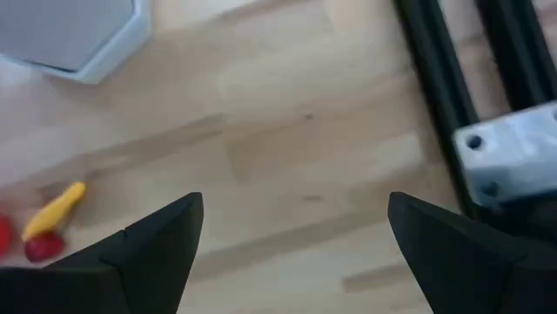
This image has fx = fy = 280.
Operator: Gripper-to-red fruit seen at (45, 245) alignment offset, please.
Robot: Left by 7.4 inches, down by 3.3 inches.
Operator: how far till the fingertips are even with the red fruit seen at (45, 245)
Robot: Approximately 3.2 inches.
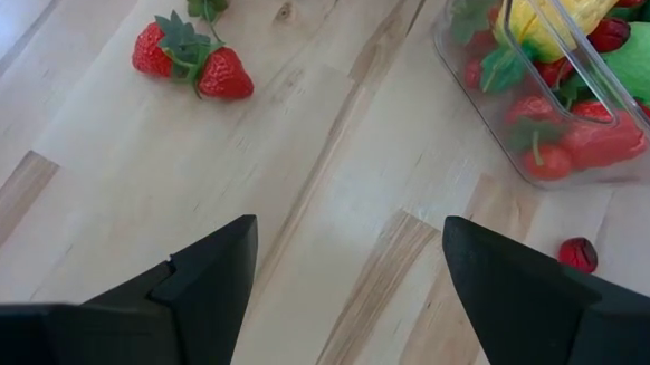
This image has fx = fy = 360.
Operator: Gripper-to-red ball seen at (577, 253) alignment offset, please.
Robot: Right by 5.9 inches, down by 2.8 inches.
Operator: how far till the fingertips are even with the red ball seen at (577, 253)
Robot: Approximately 3.7 inches.
